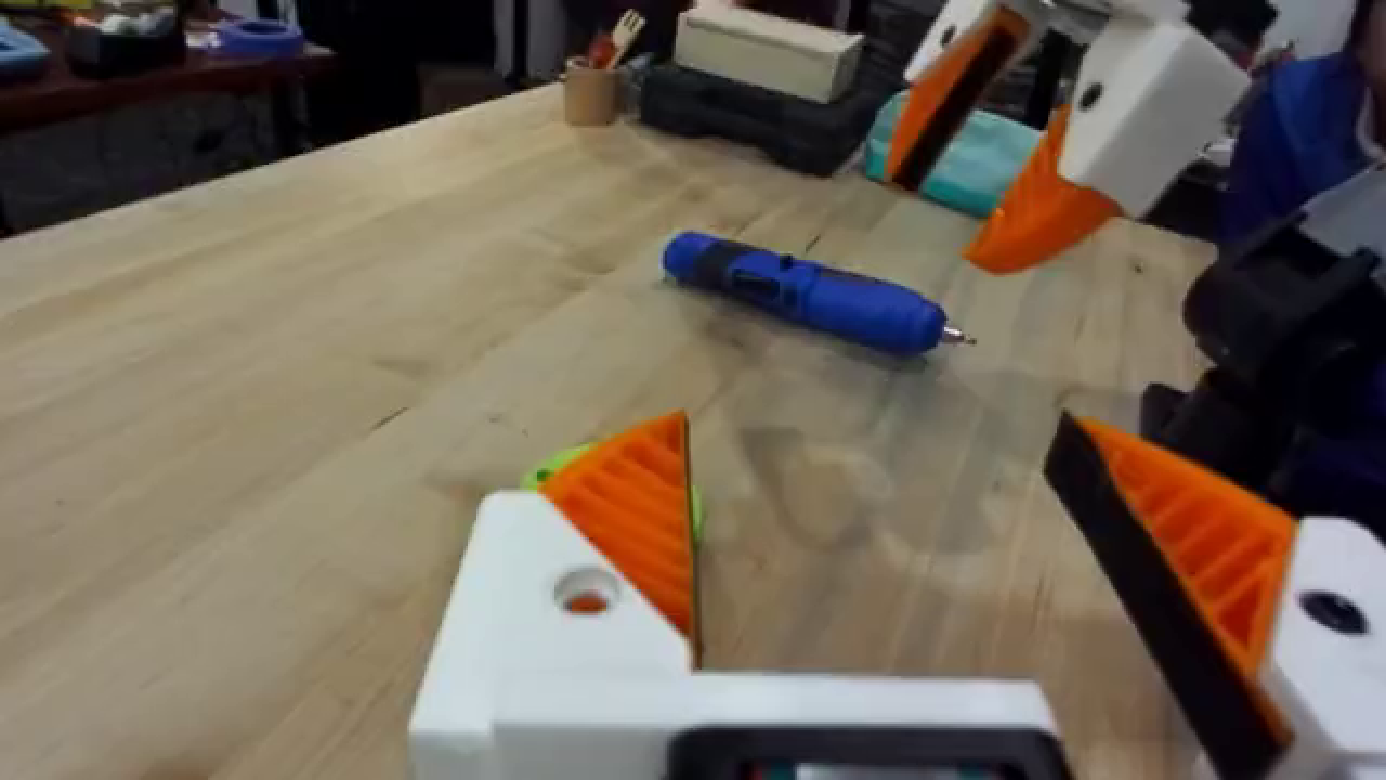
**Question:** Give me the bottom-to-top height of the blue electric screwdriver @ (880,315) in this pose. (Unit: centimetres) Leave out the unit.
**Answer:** 4.1

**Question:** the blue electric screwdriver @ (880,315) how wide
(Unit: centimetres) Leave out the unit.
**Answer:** 4.2

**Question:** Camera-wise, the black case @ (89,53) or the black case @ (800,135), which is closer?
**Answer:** black case @ (800,135)

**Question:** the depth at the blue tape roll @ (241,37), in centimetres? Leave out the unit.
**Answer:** 140.7

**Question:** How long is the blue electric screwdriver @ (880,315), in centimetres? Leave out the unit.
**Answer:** 23.2

